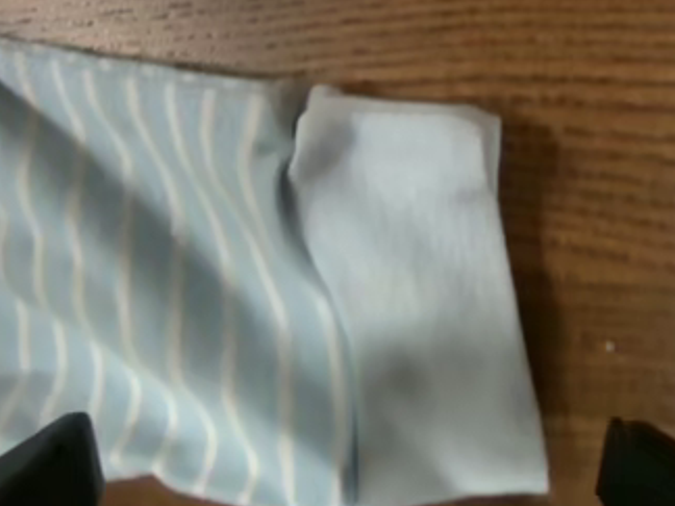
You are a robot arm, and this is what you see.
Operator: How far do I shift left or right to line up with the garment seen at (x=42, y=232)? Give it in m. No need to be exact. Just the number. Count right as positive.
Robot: -0.07
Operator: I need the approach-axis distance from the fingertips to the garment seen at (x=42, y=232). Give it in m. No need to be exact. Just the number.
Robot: 0.06
